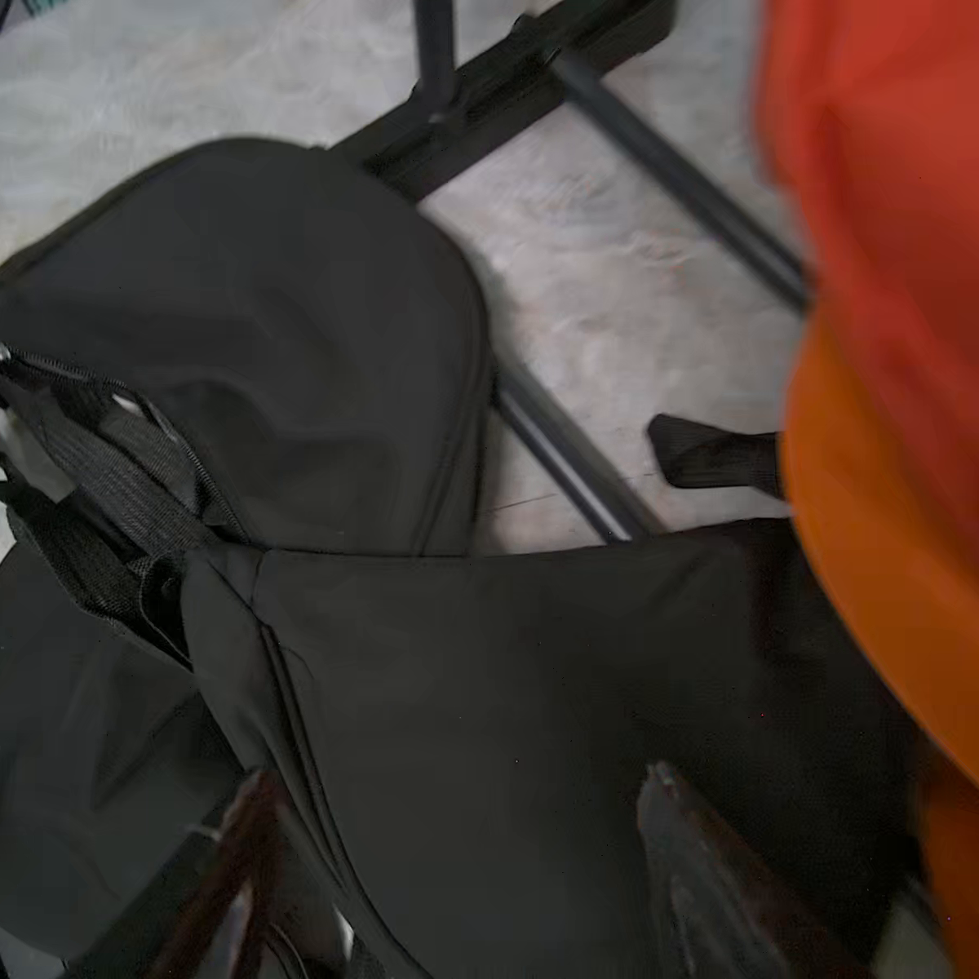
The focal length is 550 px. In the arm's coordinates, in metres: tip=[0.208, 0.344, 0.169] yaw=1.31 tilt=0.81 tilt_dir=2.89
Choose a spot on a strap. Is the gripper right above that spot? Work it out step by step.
Strap: pixel (709, 457)
Going straight down, the gripper lands at: (454, 742)
Gap right in the picture ≈ 0.125 m
Gap up in the picture ≈ 0.120 m
Picture right, in the arm's axes = (cos(yaw), sin(yaw)) = (cos(1.31), sin(1.31)) = (0.258, 0.966)
Picture up, in the arm's axes = (-sin(yaw), cos(yaw)) = (-0.966, 0.258)
Move = gap right * picture right + gap up * picture up = 0.125 * (0.258, 0.966) + 0.120 * (-0.966, 0.258) = (-0.084, 0.152) m
Target = tip + move = (0.208, 0.344) + (-0.084, 0.152) = (0.124, 0.496) m
Length of the move = sqrt((-0.084)^2 + 0.152^2) = 0.174 m
Lined up (within 0.02 m)? 0.174 >= 0.02, so no
